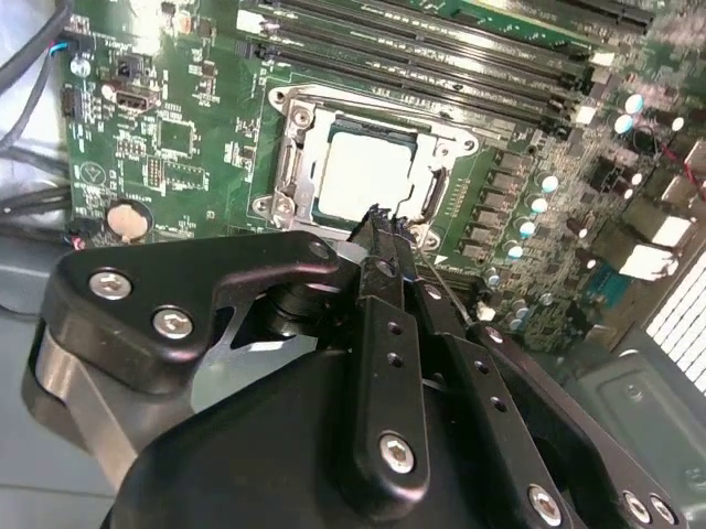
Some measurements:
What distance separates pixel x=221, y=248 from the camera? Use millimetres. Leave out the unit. 92
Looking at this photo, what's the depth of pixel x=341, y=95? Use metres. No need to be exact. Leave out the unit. 0.20
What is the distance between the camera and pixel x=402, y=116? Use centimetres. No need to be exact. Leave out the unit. 20
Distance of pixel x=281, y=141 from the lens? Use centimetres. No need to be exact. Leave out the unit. 21
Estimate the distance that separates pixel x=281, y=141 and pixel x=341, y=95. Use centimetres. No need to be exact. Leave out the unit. 4
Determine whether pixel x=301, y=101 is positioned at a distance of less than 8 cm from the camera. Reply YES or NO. NO
